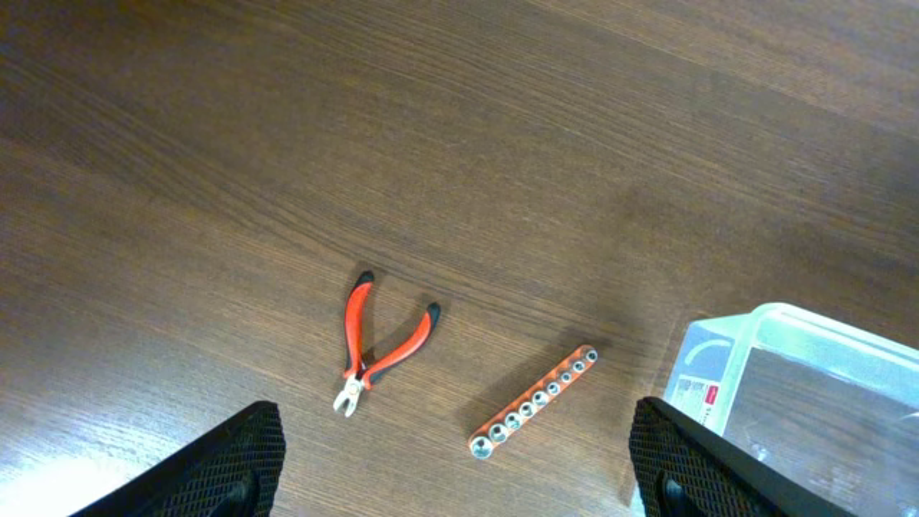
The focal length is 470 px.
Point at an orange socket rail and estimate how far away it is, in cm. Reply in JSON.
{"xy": [543, 392], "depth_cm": 36.1}
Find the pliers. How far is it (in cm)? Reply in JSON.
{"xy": [362, 378], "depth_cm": 35.8}
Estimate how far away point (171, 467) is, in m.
0.065
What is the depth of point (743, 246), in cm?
38.6
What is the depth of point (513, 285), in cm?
37.8
